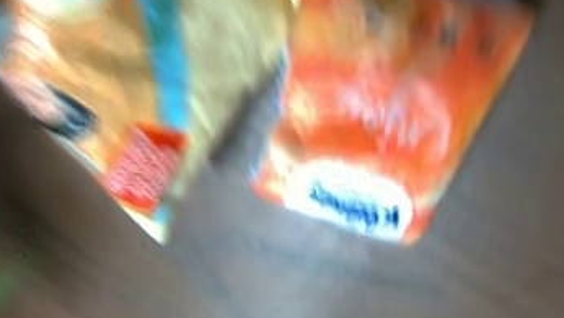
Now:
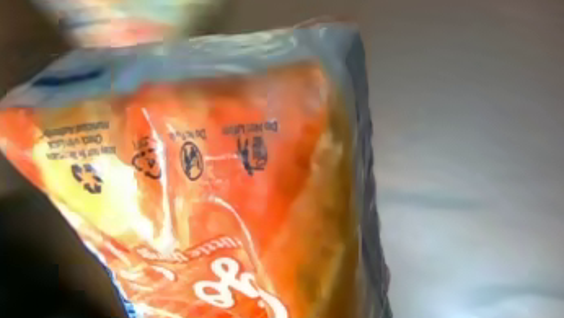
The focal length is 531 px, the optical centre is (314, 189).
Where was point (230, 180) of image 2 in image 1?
moved
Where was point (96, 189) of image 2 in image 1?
moved
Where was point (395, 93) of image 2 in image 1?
out of view
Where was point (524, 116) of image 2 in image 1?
out of view
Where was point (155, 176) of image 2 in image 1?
moved
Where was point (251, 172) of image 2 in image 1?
moved
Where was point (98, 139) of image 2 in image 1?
moved
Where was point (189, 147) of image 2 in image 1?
moved
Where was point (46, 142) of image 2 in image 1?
moved
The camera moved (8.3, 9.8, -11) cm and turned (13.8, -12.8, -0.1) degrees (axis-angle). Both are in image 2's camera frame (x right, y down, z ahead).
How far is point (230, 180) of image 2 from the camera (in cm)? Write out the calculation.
Match in image 1: it moved, so can't triangulate
Depth ≈ 7.0 cm
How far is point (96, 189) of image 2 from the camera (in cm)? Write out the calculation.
Match in image 1: it moved, so can't triangulate
Depth ≈ 7.8 cm
